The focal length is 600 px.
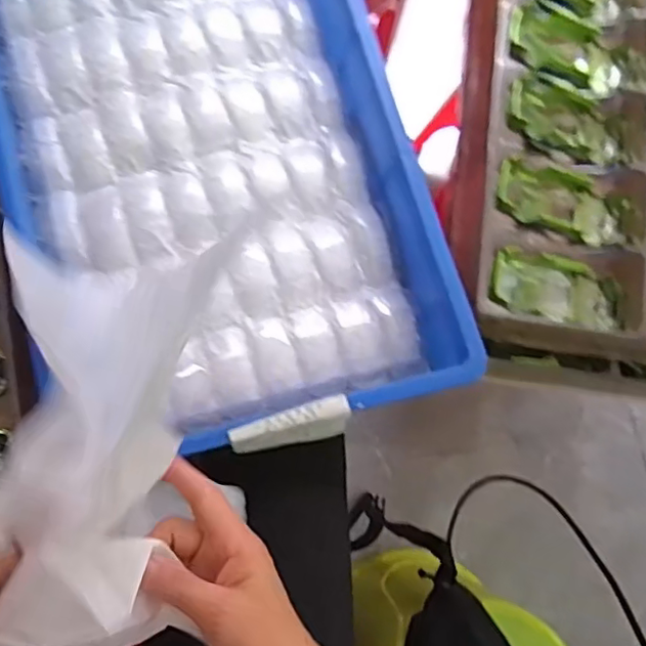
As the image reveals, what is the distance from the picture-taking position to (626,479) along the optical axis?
1.138 meters

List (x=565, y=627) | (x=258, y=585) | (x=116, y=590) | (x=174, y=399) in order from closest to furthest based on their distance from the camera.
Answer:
1. (x=116, y=590)
2. (x=258, y=585)
3. (x=174, y=399)
4. (x=565, y=627)

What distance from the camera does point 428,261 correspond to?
577 millimetres

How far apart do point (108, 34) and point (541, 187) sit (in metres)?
0.450

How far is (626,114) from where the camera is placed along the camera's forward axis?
68.3cm

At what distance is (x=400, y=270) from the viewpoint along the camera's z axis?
0.602 m

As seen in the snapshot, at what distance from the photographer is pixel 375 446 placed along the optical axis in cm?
104.3

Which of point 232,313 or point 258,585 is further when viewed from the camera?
point 232,313

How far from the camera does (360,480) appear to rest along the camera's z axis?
1.022 meters

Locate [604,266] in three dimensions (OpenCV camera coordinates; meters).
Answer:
(0.256, -0.048, 0.629)

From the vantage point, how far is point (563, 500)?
43.65 inches

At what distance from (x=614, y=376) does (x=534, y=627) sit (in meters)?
0.353

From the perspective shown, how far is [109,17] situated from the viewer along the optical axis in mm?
606

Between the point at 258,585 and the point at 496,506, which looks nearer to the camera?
the point at 258,585

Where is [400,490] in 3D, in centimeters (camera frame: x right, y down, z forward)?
(12.3, 29.4, 104.6)

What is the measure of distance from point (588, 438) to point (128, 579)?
39.47 inches

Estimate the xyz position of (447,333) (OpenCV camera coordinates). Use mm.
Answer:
(104, 13, 561)

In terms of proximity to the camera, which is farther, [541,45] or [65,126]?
[541,45]

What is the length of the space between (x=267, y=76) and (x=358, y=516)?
68.8 cm

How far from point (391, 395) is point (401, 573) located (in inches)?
19.98

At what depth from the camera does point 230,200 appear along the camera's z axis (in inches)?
22.62

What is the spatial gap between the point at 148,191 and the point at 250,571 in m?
0.376

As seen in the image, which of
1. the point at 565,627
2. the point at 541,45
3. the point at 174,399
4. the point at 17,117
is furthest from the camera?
the point at 565,627
